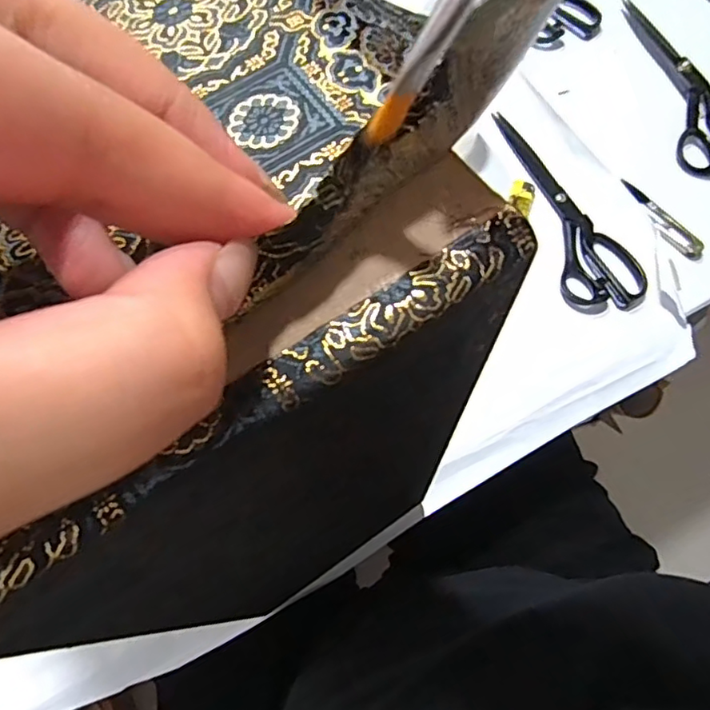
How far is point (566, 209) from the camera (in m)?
0.544
